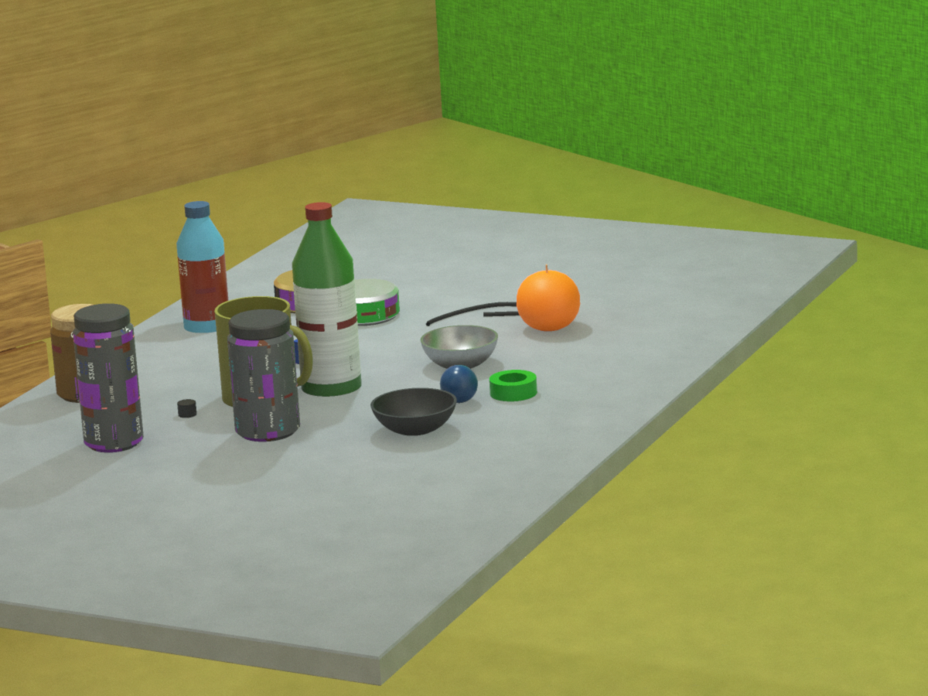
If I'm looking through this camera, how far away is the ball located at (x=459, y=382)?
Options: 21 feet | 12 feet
12 feet

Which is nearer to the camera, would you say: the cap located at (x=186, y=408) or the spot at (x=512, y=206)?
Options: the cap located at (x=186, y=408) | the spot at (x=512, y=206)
the cap located at (x=186, y=408)

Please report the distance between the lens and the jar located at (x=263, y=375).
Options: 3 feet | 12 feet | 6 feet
12 feet

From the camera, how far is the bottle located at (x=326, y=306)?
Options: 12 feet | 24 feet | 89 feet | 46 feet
12 feet

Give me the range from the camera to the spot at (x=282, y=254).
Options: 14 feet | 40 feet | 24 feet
14 feet

